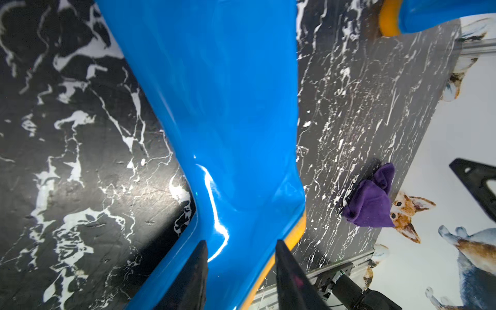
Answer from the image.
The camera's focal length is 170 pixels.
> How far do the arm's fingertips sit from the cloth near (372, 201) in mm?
Distance is 438 millimeters.
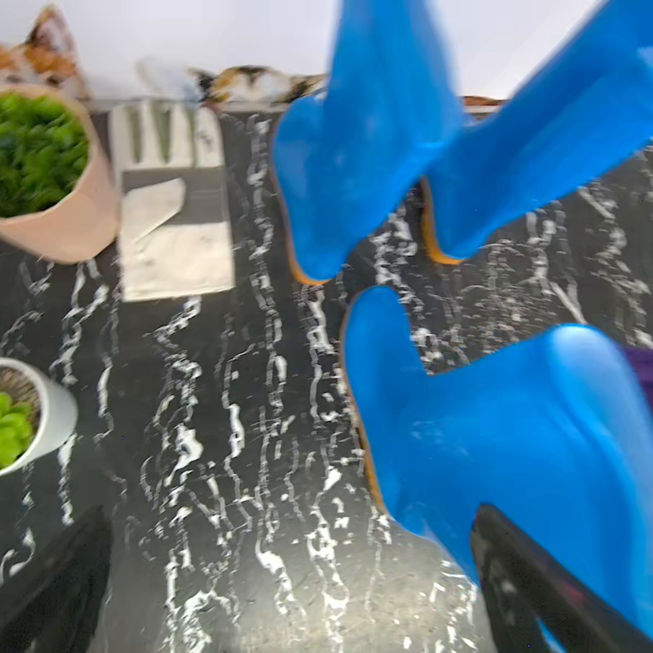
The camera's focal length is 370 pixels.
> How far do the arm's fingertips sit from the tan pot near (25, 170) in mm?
Distance is 378 millimeters.
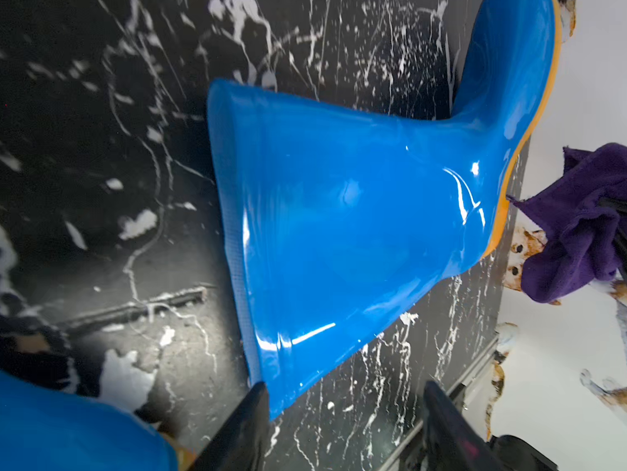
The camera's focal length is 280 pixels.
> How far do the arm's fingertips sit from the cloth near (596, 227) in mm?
Distance is 262 millimeters.
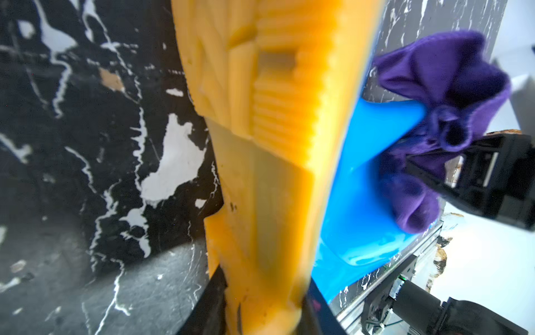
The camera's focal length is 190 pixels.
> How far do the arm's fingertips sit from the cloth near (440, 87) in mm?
Distance is 165 millimeters.
